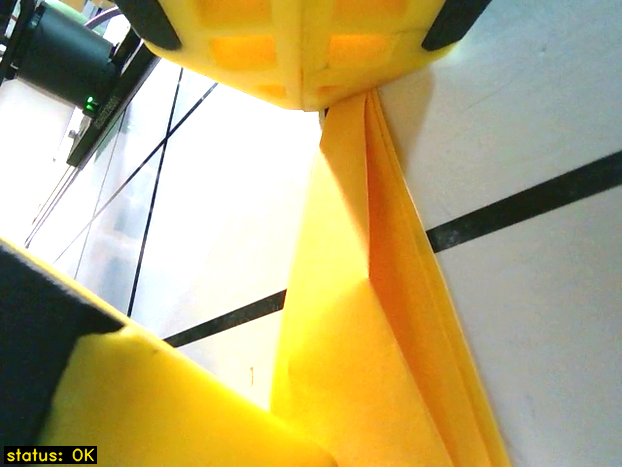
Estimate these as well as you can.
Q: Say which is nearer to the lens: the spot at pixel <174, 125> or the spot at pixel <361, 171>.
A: The spot at pixel <361, 171>
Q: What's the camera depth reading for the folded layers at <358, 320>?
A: Approximately 59 mm
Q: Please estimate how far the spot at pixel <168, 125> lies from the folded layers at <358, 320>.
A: Approximately 158 mm
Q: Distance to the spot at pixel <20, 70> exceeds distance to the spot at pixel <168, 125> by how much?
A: Approximately 103 mm
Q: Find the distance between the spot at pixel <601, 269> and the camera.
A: Approximately 40 mm
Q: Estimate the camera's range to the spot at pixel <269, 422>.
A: Approximately 46 mm
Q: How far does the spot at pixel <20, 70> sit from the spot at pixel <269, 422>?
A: Approximately 353 mm
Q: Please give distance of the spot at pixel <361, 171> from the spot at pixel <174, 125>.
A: Approximately 133 mm
